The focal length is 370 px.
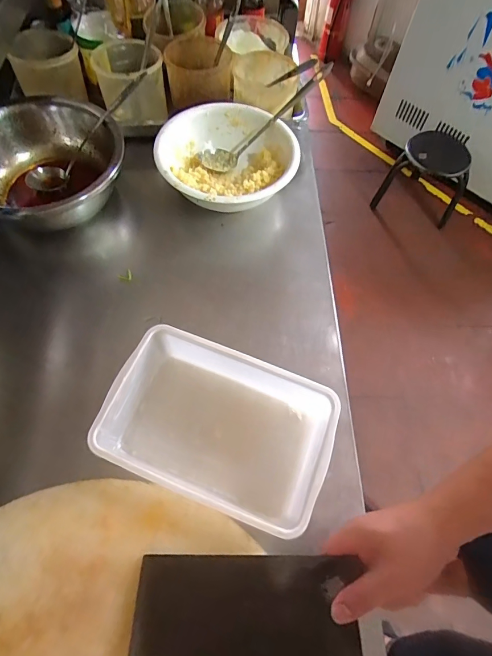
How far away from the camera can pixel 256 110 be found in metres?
0.71

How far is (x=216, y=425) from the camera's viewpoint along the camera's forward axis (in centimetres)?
50.5

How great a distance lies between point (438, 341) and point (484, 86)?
1049mm

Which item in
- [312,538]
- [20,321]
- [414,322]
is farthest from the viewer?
[414,322]

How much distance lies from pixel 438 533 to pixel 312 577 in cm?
12.9

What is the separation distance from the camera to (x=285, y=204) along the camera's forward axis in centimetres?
72.8

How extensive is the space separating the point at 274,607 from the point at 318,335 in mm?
357

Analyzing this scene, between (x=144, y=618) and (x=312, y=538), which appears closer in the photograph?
(x=144, y=618)

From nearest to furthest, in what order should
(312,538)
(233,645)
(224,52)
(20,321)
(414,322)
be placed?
(233,645) < (312,538) < (20,321) < (224,52) < (414,322)

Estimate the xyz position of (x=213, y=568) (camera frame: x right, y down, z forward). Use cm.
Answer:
(-3.3, 24.3, 37.8)

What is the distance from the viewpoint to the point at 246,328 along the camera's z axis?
58.3 cm

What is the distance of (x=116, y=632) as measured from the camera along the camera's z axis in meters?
0.36

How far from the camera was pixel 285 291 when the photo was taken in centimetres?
63.2

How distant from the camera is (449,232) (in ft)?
5.92

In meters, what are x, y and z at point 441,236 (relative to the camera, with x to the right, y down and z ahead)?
(0.928, -0.438, 1.776)

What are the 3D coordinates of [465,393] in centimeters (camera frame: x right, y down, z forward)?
(84.2, 25.0, 143.2)

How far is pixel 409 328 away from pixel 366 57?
1597 mm

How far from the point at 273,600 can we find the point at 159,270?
1.574 feet

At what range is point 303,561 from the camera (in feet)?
1.24

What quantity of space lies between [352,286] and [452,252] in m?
0.52

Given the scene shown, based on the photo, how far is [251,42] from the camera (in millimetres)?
859

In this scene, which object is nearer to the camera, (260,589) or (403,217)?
(260,589)

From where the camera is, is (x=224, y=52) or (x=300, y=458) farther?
(x=224, y=52)
